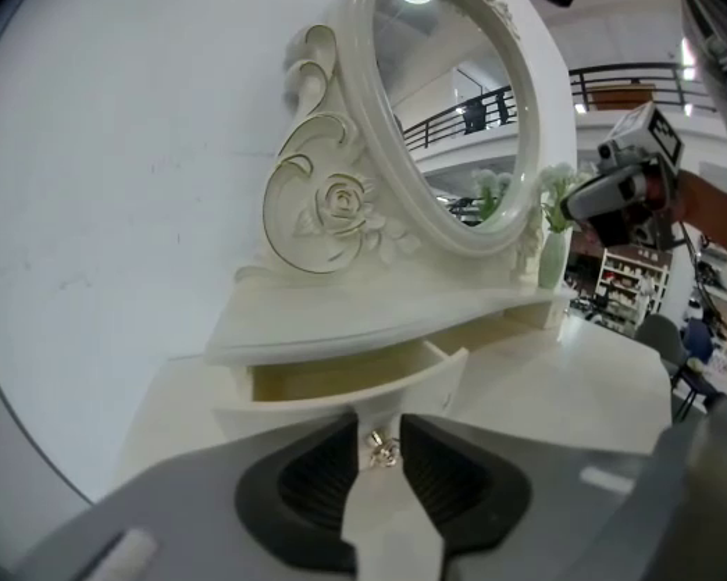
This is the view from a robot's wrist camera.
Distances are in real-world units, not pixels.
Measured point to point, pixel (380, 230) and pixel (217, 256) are 8 inches apart.
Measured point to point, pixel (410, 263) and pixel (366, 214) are 4 inches apart.
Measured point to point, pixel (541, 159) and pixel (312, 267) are 24 inches apart.
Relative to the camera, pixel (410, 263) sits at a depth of 12 inches.
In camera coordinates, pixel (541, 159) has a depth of 16 inches.
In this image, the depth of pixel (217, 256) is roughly 8 inches.
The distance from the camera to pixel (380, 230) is 11 inches.
